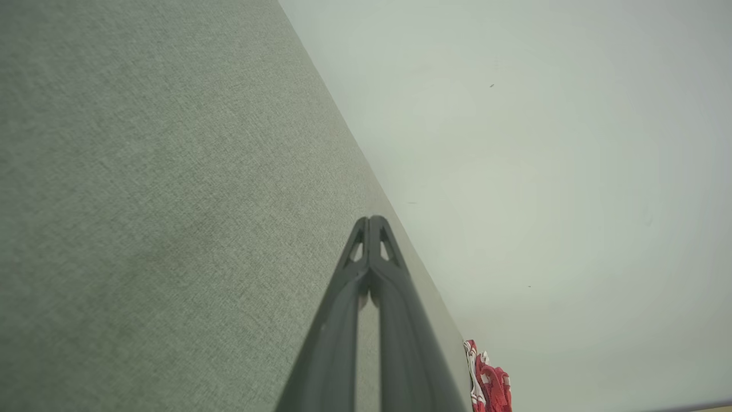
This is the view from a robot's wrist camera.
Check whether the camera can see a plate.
No
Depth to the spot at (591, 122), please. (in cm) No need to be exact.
About 55 centimeters
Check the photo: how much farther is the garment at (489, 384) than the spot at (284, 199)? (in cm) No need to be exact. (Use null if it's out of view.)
About 38 centimeters
